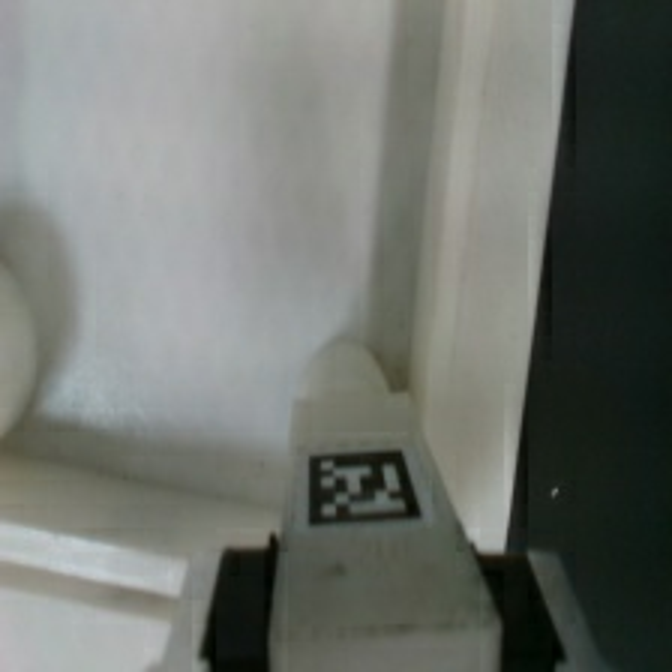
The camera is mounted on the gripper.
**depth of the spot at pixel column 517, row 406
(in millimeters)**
About 132 millimeters.

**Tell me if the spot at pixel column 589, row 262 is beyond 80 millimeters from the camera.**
Yes.

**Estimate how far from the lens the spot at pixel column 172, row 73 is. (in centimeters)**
About 14.3 centimeters.

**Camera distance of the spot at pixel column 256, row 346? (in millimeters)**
About 154 millimeters.

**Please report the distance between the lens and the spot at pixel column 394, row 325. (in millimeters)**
About 155 millimeters.

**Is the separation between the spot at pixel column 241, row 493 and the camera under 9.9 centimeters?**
No.

